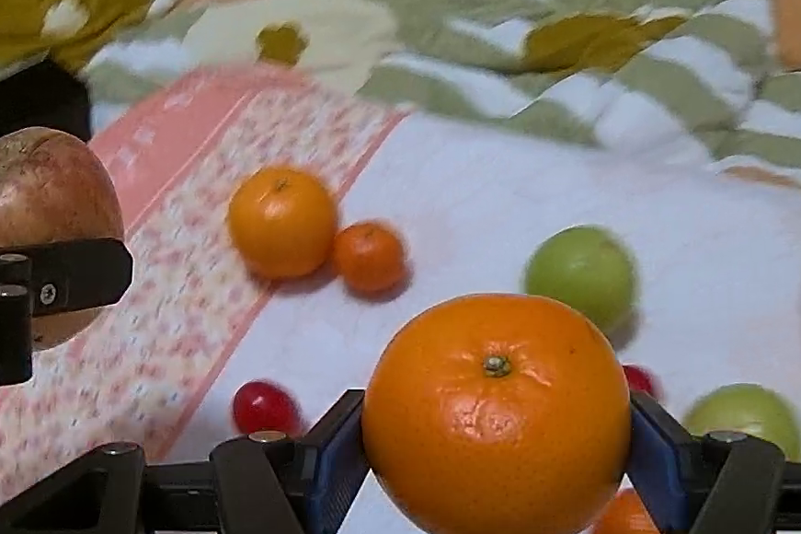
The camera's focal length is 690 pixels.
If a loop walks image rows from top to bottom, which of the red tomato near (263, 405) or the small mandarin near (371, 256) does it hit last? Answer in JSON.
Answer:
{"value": "the red tomato"}
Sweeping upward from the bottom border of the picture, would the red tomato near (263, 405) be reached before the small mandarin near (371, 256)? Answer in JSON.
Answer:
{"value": "yes"}
